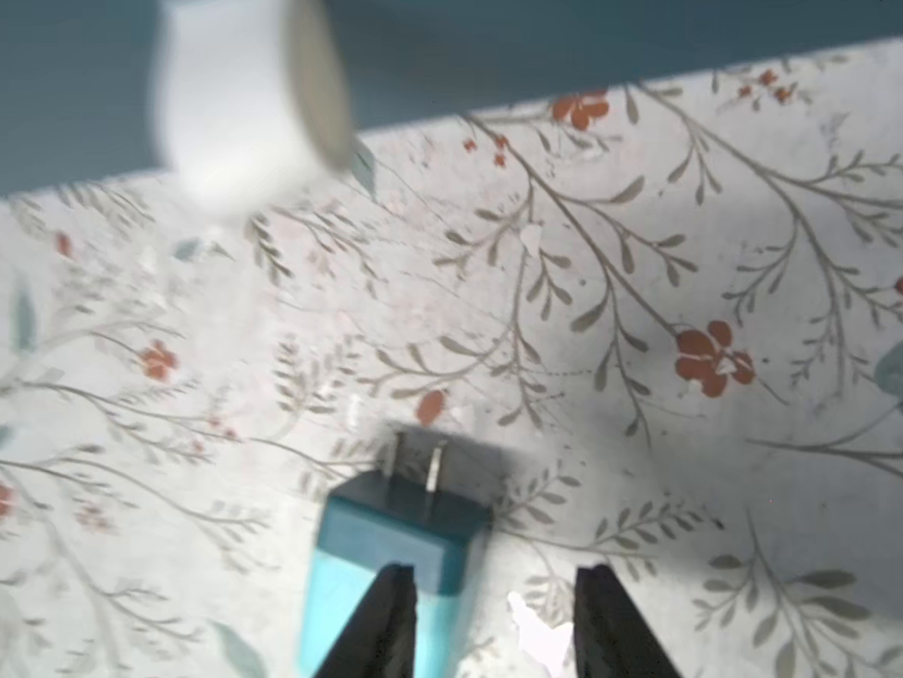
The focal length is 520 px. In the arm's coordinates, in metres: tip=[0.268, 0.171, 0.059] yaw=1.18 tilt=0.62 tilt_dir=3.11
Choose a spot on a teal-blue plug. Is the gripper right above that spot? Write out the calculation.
Teal-blue plug: pixel (387, 522)
Where the gripper would land: (554, 517)
Offset right in the image ≈ -0.037 m
Offset up in the image ≈ 0.003 m
Image right, in the arm's axes = (cos(yaw), sin(yaw)) = (cos(1.18), sin(1.18)) = (0.381, 0.925)
Image up, in the arm's axes = (-sin(yaw), cos(yaw)) = (-0.925, 0.381)
Move = offset right × image right + offset up × image up = -0.037 × (0.381, 0.925) + 0.003 × (-0.925, 0.381) = (-0.017, -0.033) m
New position = tip + move = (0.268, 0.171) + (-0.017, -0.033) = (0.251, 0.138) m
Distance to move = √((-0.017)² + (-0.033)²) = 0.037 m
Lined up (within 0.02 m)? 0.037 ≥ 0.02, so no
